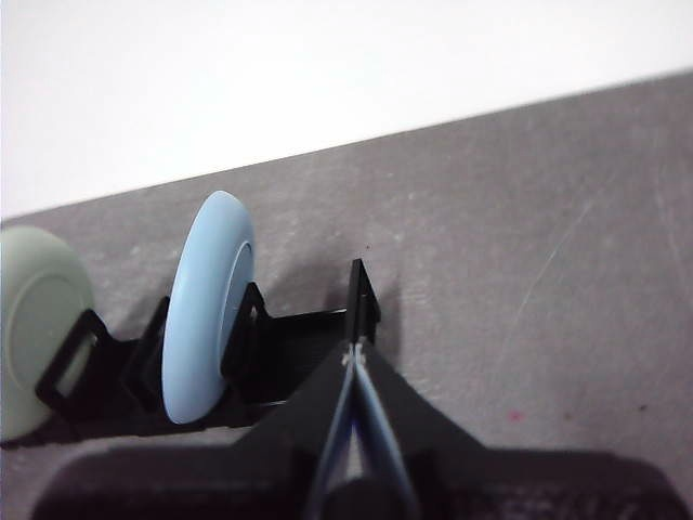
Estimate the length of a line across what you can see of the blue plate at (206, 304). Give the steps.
Physical span ≈ 18.1 cm
Opposite edges: (176, 423), (234, 197)
Apparent span = √((234 − 176)² + (423 − 197)²) = 233 px
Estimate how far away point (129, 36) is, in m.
0.740
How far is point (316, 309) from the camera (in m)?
0.536
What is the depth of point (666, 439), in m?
0.338
